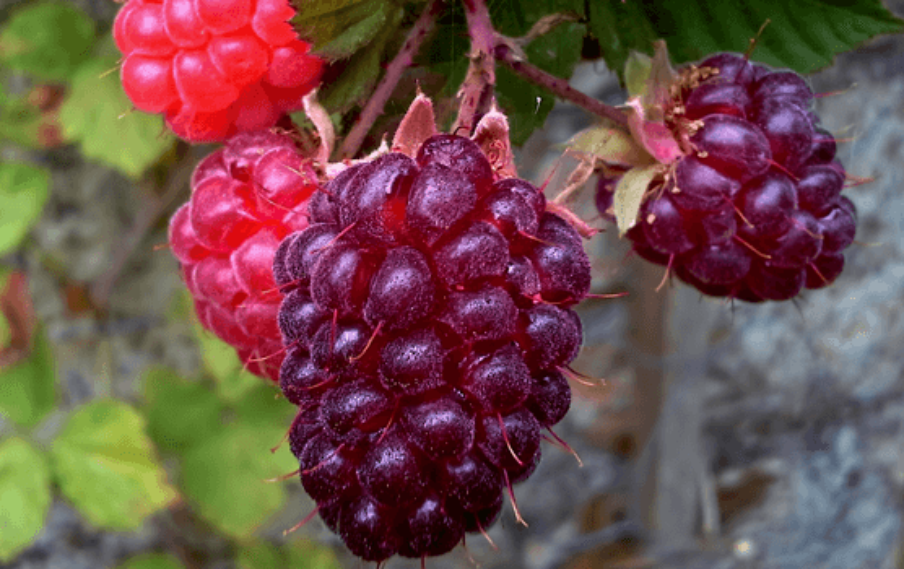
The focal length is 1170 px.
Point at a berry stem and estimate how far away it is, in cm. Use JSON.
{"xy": [556, 85], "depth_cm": 10.8}
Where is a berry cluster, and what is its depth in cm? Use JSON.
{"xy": [426, 343], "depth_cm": 8.8}
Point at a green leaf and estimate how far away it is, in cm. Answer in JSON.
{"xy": [109, 465], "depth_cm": 21.2}
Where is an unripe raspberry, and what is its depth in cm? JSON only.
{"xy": [241, 239], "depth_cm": 11.0}
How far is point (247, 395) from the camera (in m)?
0.226
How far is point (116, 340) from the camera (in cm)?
24.7
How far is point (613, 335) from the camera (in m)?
0.293
